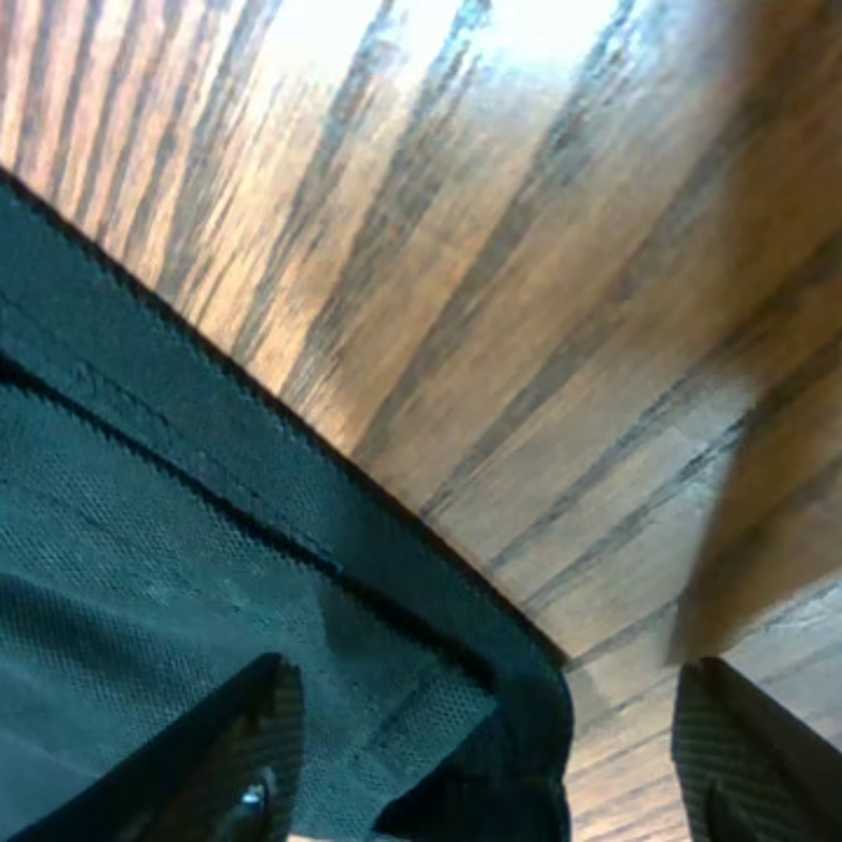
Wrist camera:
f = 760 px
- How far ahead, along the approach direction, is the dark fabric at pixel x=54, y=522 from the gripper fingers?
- 1.5 cm or so.
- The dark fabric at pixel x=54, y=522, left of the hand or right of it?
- I'd say left.
